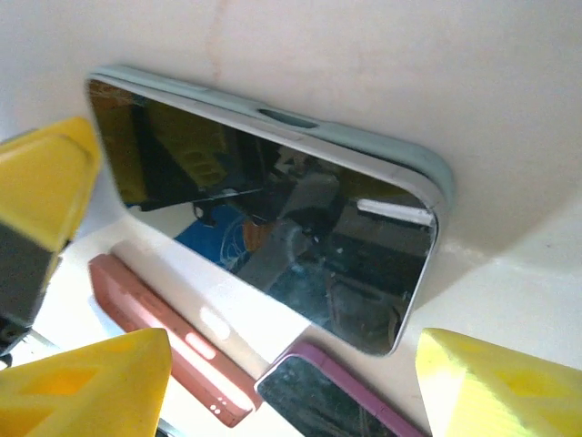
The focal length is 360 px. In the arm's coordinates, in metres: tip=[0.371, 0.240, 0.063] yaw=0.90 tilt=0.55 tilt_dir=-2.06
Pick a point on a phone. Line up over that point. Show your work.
Phone: at (306, 386)
Spot straight below the gripper: (341, 282)
Offset right in the picture ≈ -0.016 m
Offset up in the picture ≈ -0.080 m
Picture right, in the arm's axes = (cos(yaw), sin(yaw)) = (cos(0.90), sin(0.90)) = (0.622, 0.783)
Picture up, in the arm's axes = (-sin(yaw), cos(yaw)) = (-0.783, 0.622)
Move = offset right × picture right + offset up × picture up = -0.016 × (0.622, 0.783) + (-0.080) × (-0.783, 0.622) = (0.053, -0.062) m
Goal = tip + move = (0.371, 0.240) + (0.053, -0.062) = (0.424, 0.178) m
Length of the move = √(0.053² + (-0.062)²) = 0.082 m
Lined up before moving (within 0.02 m)? 0.082 ≥ 0.02, so no
